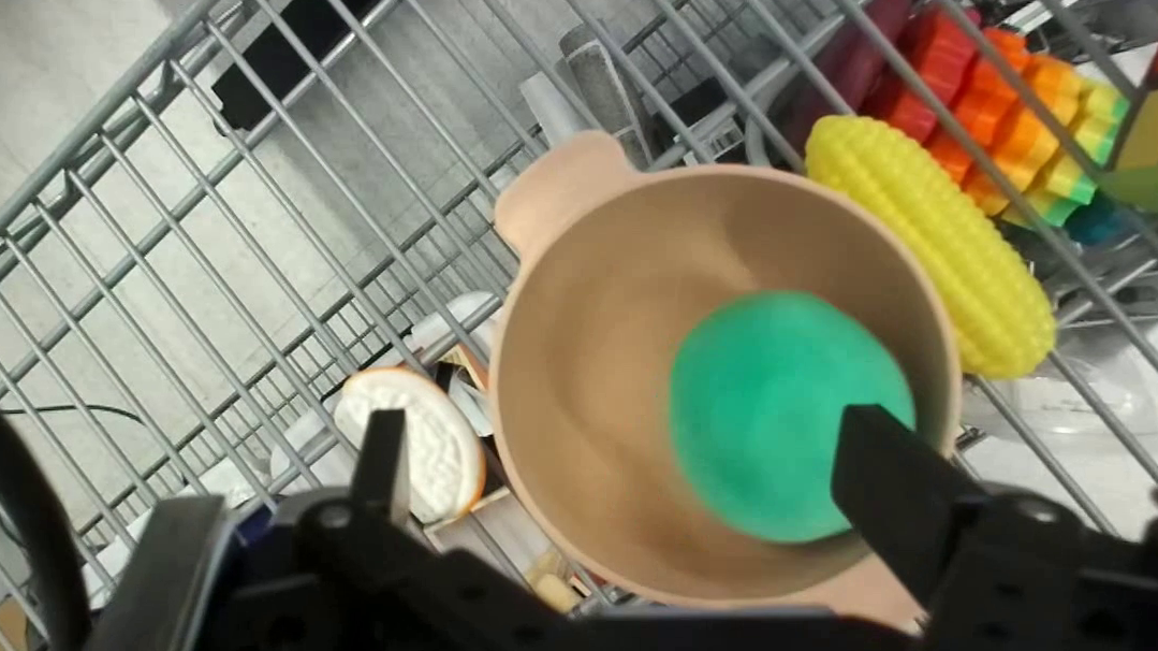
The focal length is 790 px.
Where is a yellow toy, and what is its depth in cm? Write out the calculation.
Pixel: (932, 243)
Endpoints: (834, 115), (1034, 367)
Size in pixels = sqrt((1034 - 834)^2 + (367 - 115)^2) = 322 px
Real size: about 9.0 cm
Depth = focal length * real size / size in pixels = 790 * 9.0 / 322 = 22.1 cm
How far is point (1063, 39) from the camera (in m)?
0.63
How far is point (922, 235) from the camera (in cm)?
21.7
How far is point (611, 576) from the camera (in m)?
0.22
